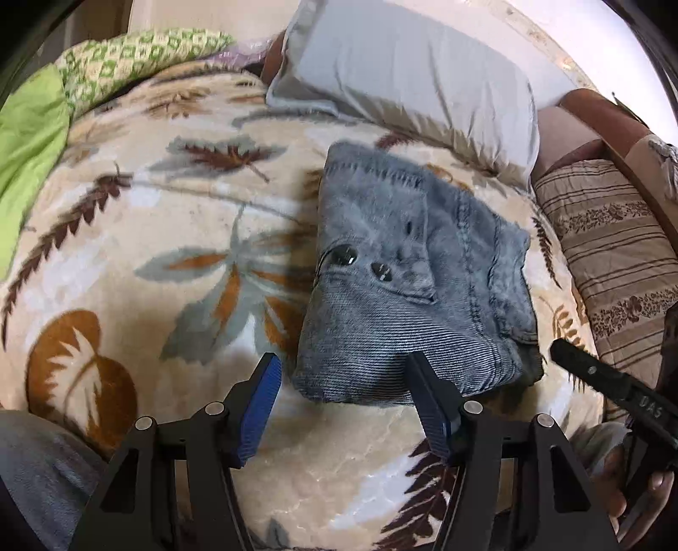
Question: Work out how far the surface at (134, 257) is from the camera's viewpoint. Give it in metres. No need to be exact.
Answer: Roughly 0.16 m

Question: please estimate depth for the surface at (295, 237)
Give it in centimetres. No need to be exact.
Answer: Roughly 22 cm

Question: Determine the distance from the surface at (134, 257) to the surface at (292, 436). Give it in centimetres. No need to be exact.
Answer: Roughly 18 cm

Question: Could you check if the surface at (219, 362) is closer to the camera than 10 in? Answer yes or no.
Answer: Yes

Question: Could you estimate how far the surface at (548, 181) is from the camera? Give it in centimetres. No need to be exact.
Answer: Roughly 53 cm

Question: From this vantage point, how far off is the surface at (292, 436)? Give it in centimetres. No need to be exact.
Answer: Roughly 14 cm

